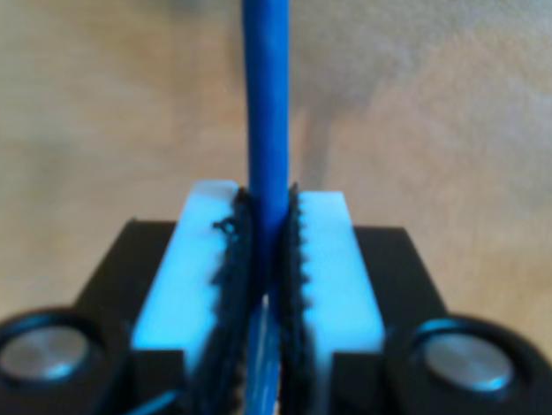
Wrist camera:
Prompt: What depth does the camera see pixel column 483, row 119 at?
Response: 11.9 centimeters

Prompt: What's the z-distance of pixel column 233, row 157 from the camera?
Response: 12.6 centimeters

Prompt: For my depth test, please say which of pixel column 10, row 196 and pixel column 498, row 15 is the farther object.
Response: pixel column 10, row 196

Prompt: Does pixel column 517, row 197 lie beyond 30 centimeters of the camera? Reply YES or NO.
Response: NO

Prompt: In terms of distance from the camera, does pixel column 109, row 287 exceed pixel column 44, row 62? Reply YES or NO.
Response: NO

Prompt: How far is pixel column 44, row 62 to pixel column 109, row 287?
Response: 6.1 centimeters

